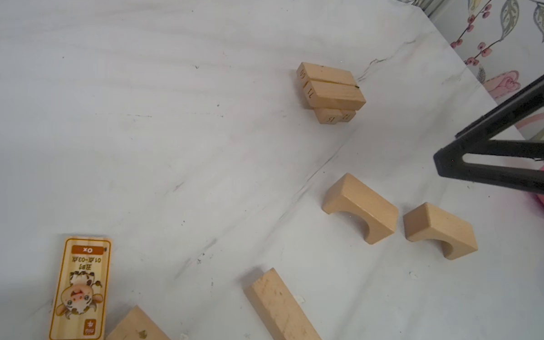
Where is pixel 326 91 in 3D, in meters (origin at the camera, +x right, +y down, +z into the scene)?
(0.058, -0.082, 0.370)

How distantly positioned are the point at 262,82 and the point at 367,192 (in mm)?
169

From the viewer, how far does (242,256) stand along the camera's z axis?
0.783 ft

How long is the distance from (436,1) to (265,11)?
563 millimetres

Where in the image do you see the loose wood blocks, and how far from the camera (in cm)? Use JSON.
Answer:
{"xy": [289, 327], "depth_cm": 21.1}

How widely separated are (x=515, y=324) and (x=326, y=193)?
0.765 feet

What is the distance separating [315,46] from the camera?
1.585ft

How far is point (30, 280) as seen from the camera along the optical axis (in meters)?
0.16

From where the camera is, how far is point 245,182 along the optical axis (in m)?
0.28

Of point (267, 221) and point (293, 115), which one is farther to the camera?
point (293, 115)

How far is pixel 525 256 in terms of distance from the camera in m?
0.43

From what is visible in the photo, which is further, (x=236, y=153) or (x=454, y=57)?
(x=454, y=57)

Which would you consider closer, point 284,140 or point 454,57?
point 284,140

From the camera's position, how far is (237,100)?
1.107 ft

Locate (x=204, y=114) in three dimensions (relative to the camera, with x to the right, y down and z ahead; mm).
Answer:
(-69, -51, 302)

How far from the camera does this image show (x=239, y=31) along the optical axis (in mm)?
411

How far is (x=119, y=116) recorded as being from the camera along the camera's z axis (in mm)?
253

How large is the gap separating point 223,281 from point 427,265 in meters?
0.22
